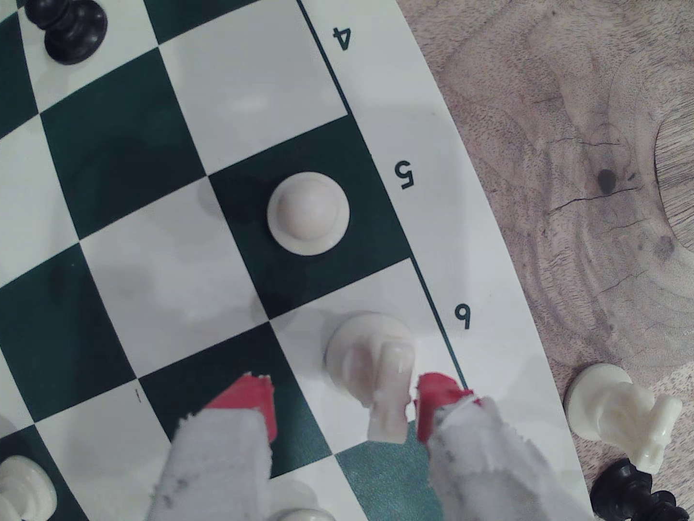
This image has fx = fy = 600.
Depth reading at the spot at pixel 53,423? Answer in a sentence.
It's roughly 13.6 cm from the lens.
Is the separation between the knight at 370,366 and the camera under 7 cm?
no
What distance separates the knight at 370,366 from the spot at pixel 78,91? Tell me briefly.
Best guess: 10.1 cm.
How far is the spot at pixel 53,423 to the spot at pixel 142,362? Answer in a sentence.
That's roughly 3.4 cm.
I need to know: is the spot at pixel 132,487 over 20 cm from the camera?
no
